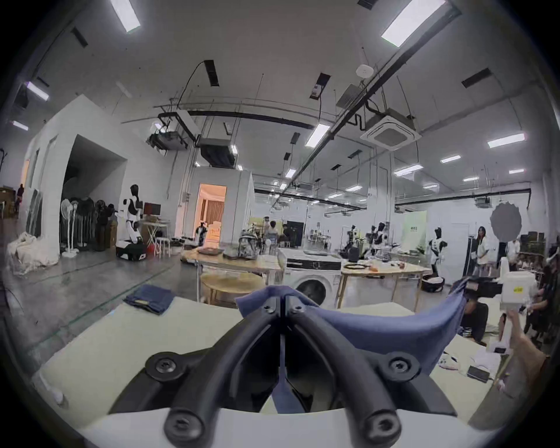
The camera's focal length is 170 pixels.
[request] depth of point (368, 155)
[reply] 280.7 inches
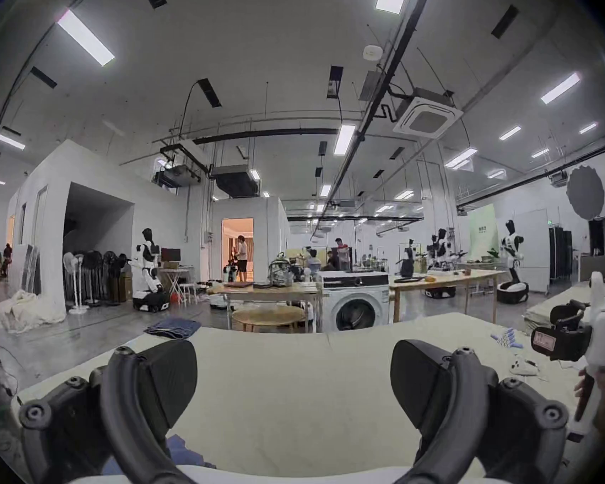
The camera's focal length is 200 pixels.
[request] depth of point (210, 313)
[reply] 131.8 inches
